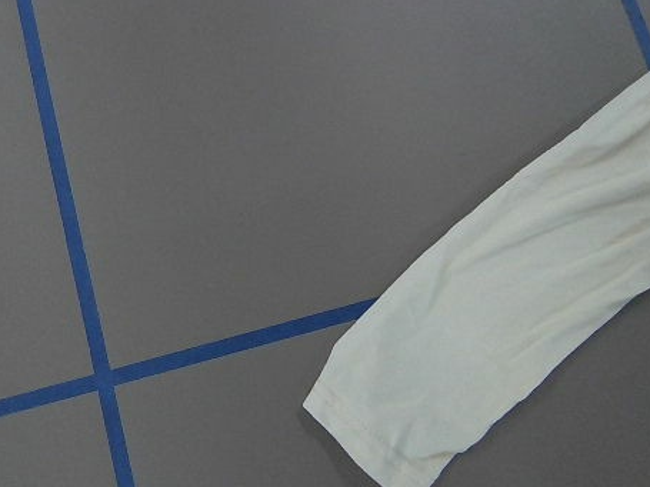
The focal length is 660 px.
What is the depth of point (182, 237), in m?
0.42
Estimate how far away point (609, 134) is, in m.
0.43
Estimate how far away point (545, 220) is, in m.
0.42
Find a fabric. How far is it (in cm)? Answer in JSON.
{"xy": [622, 200], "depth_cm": 42.5}
